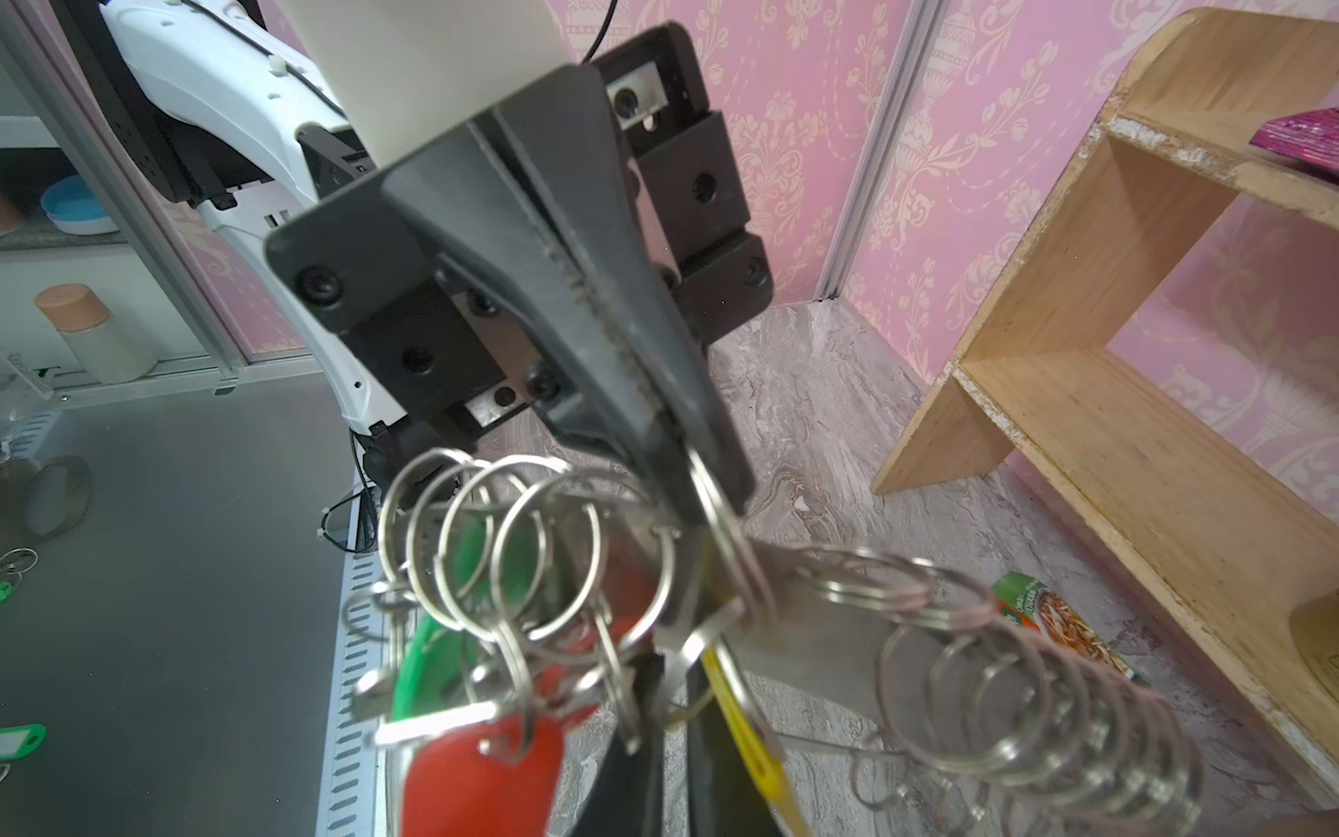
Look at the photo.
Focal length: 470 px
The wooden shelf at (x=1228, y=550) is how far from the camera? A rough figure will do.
35 centimeters
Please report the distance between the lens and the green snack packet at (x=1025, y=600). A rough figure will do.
53 centimeters
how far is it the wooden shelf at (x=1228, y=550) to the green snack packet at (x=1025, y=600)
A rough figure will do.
21 centimeters
